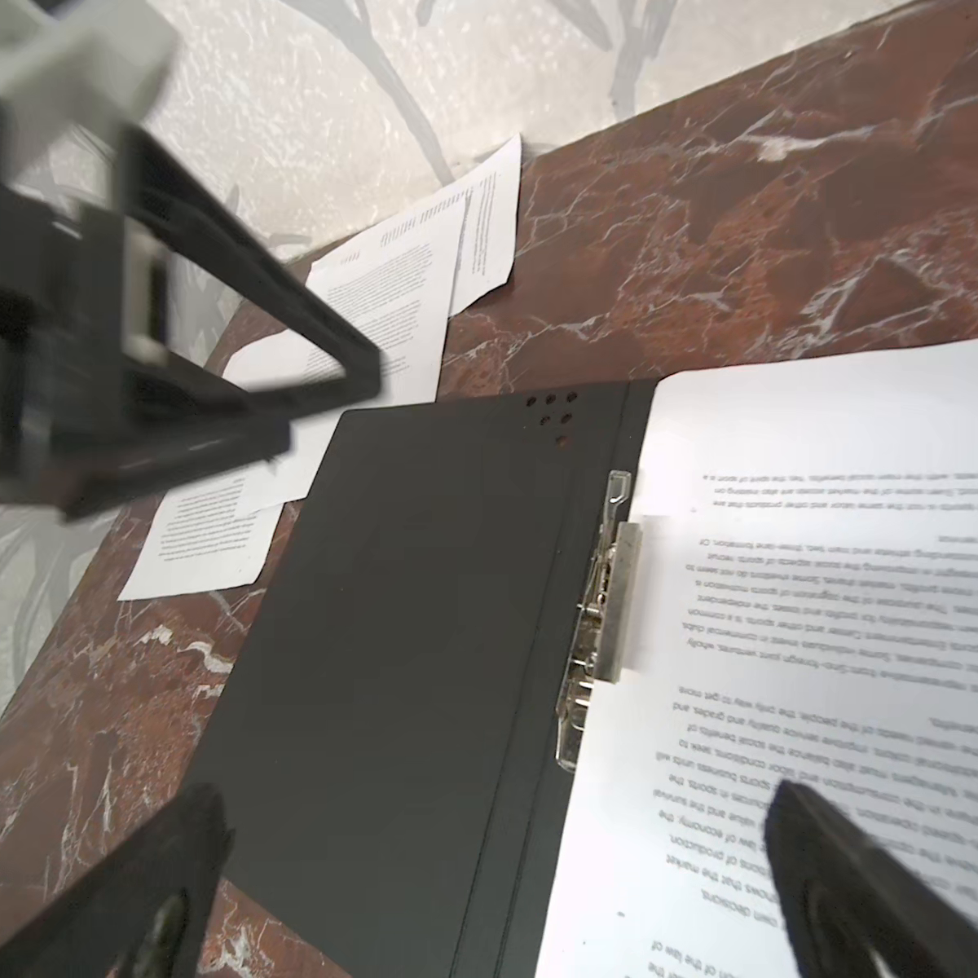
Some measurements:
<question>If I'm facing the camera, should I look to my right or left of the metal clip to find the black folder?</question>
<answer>right</answer>
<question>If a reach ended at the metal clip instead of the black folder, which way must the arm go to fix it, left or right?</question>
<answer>left</answer>
